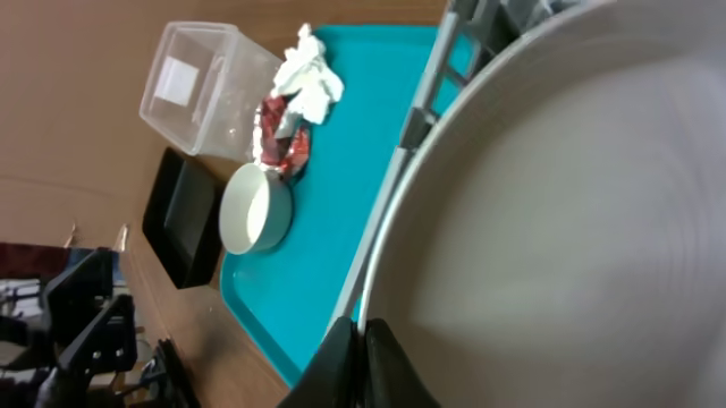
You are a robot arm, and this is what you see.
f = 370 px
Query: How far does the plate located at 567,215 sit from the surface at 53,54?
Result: 97.3 cm
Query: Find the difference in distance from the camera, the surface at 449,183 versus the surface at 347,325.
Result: 2.7 cm
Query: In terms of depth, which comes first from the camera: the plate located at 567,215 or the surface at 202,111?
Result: the plate located at 567,215
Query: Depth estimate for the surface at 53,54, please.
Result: 73.9 cm
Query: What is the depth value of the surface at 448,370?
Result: 12.0 cm
